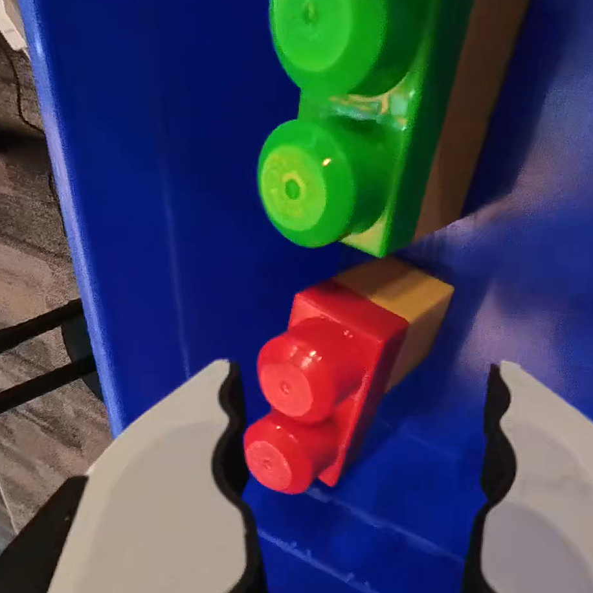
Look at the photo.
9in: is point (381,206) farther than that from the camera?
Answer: no
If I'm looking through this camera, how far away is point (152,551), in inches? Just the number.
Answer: 2.9
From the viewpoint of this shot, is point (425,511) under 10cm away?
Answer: no
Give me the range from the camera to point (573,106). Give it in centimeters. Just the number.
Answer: 15.3
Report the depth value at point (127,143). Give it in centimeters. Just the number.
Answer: 14.1
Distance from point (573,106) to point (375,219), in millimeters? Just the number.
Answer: 71
